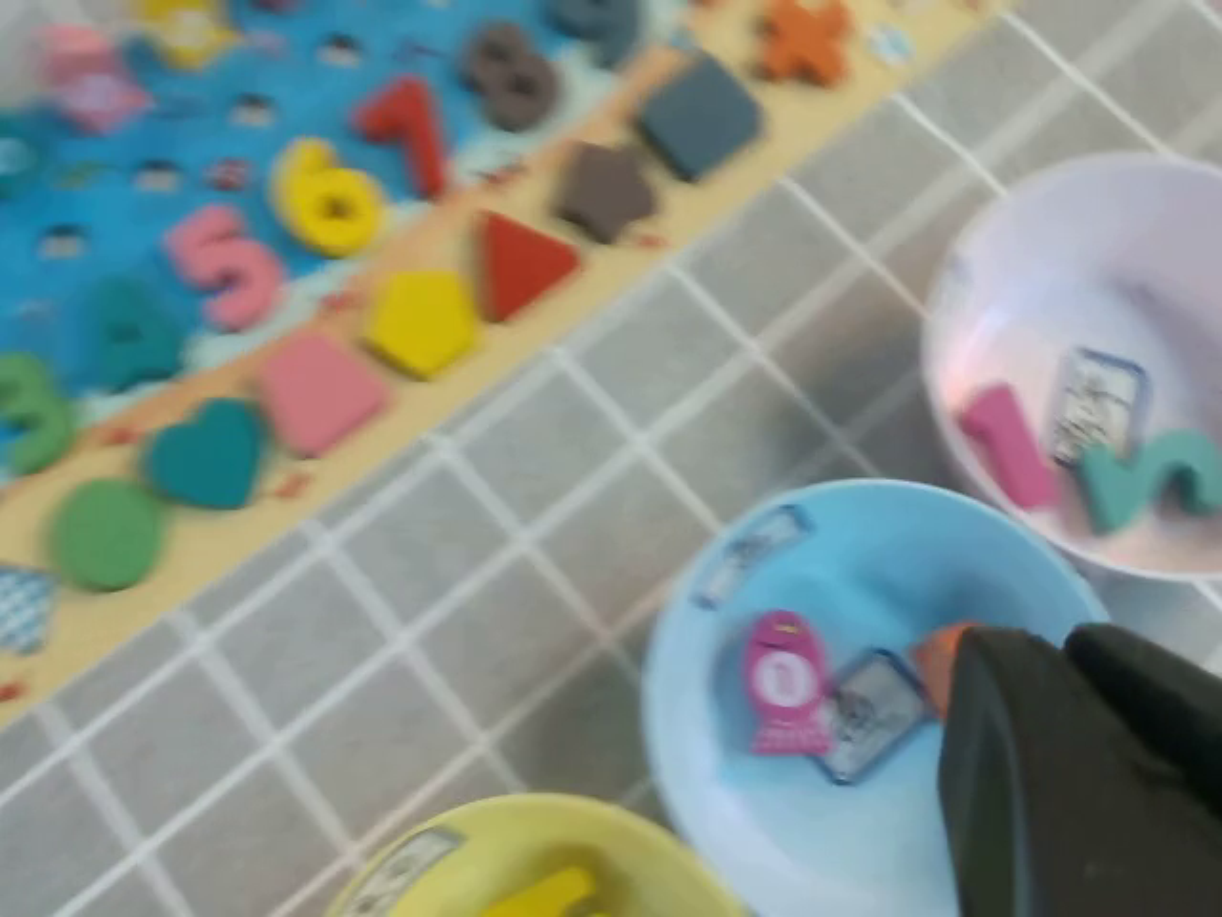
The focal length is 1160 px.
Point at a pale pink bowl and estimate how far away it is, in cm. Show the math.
Location: (1070, 249)
Edge pixels: (1072, 161), (1072, 553)
Size in pixels = 553 - 161 = 392 px
Actual size ≈ 11.5 cm
Depth = focal length · actual size / size in pixels = 1160 · 11.5 / 392 = 34.0 cm
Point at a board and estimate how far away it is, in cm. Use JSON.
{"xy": [413, 241], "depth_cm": 39.6}
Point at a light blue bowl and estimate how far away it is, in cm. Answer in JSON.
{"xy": [841, 572], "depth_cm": 33.7}
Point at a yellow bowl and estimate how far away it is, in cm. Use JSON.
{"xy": [535, 860], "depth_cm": 31.9}
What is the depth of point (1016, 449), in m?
0.344
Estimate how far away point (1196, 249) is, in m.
0.349
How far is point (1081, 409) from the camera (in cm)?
35.1
